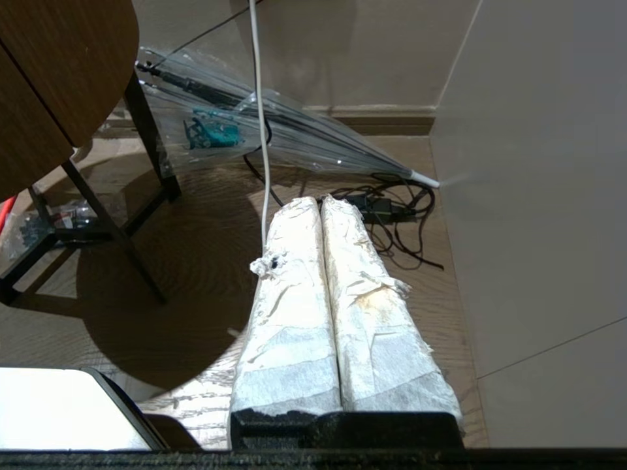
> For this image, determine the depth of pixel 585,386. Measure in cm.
41.8 cm
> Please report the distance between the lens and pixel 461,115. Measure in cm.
71.0 cm
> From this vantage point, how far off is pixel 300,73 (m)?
0.795 m
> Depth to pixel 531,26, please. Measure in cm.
49.0 cm
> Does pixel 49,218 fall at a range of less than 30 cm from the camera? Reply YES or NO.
NO
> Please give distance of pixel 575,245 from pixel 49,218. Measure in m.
0.852 m
